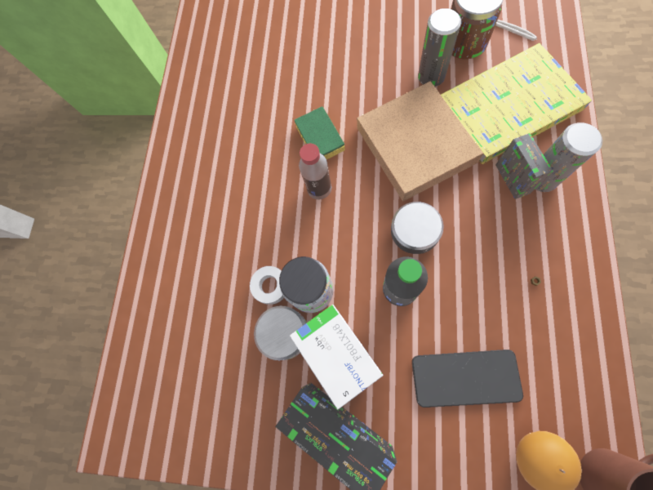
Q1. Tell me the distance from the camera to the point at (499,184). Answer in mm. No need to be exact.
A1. Depth: 672 mm.

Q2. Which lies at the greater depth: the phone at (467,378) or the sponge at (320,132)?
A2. The farther one is the sponge.

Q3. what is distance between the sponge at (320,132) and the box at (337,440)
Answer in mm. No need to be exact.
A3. Around 513 mm, point to point.

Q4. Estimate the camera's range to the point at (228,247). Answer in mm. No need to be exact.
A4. Its depth is about 690 mm.

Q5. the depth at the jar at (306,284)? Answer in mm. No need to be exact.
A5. About 551 mm from the camera.

